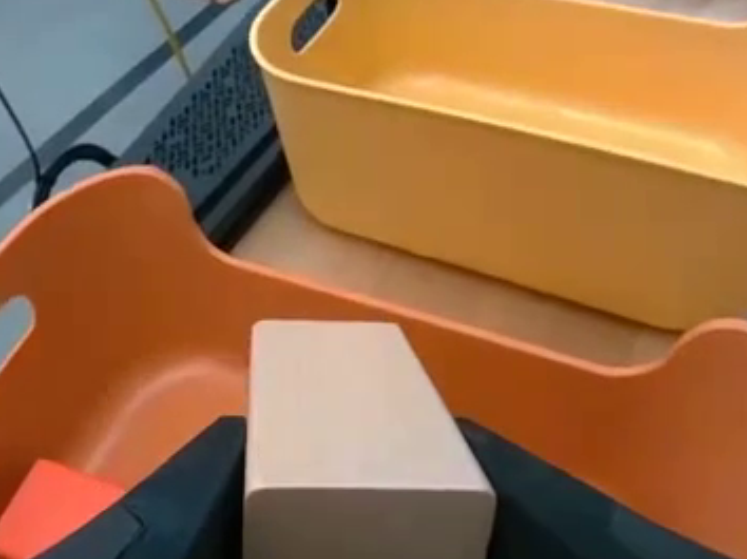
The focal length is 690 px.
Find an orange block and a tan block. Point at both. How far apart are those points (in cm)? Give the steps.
Orange block: at (62, 498), depth ≈ 19.0 cm
Tan block: at (368, 492), depth ≈ 7.9 cm
Offset in the image plane ≈ 7.6 cm
Depth offset = 19.0 − 7.9 = 11.1 cm
Total distance = √(offset in the image plane² + depth offset²) = √(7.6² + 11.1²) = 13.5 cm
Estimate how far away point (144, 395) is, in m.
0.241
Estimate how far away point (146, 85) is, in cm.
187.2
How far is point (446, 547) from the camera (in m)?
0.082
